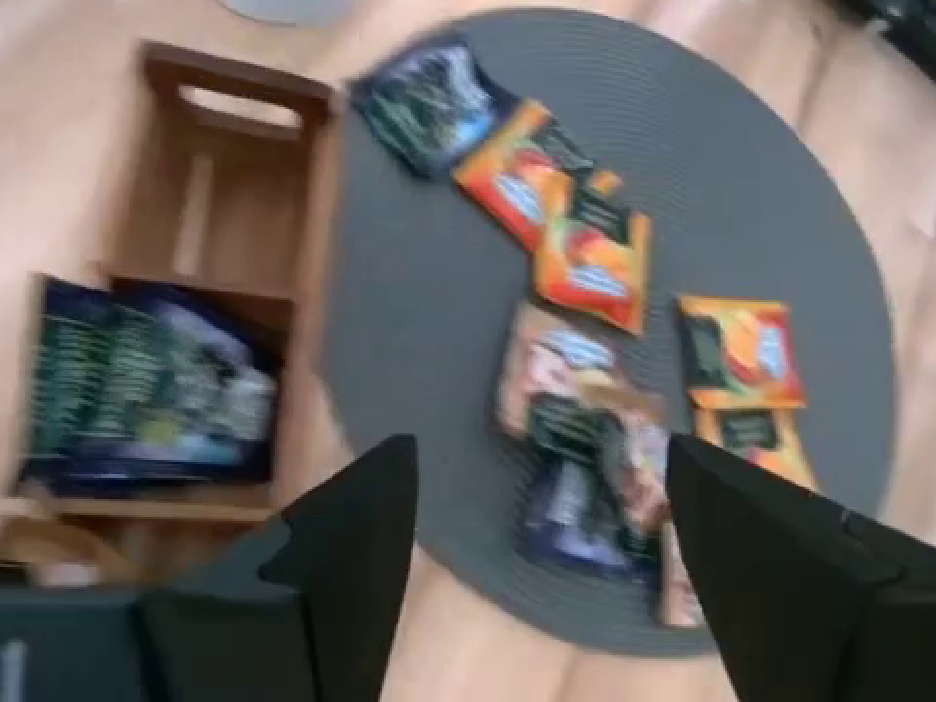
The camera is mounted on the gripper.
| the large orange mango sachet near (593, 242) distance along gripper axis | 9.5 in |
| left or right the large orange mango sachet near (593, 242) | right |
